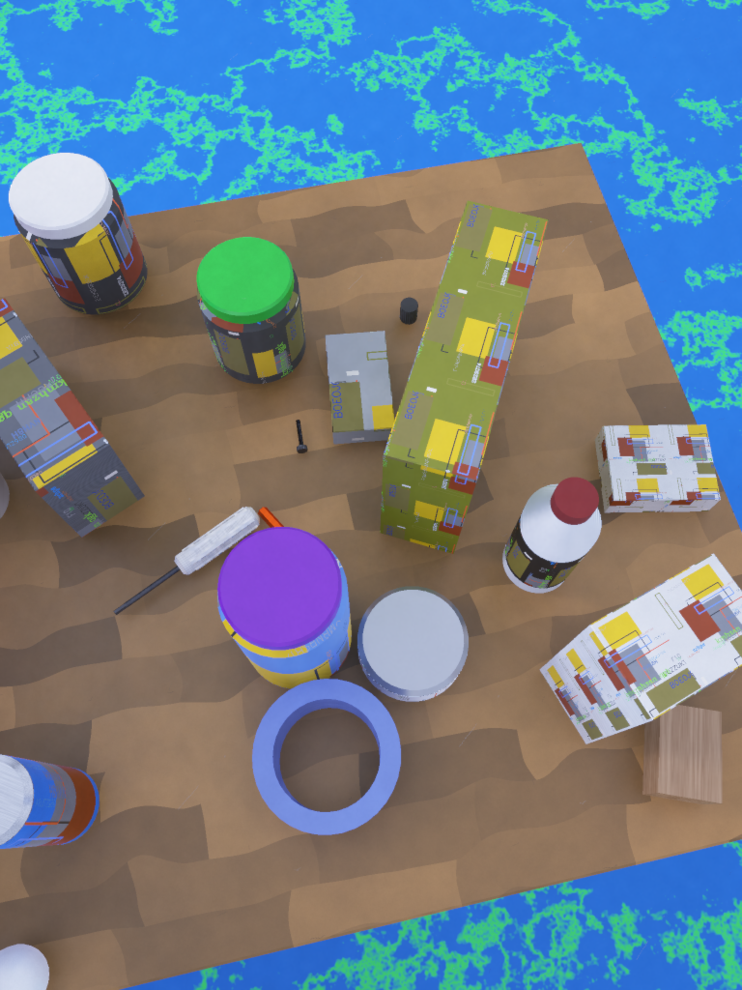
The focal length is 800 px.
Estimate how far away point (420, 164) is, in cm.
177.6
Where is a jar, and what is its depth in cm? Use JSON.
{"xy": [286, 605], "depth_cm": 49.4}
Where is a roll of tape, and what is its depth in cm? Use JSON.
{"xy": [276, 735], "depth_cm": 56.6}
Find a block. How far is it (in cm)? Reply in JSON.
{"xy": [684, 755], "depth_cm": 57.4}
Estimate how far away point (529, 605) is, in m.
0.651
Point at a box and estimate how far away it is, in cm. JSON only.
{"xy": [56, 435], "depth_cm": 59.4}
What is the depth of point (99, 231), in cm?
66.8
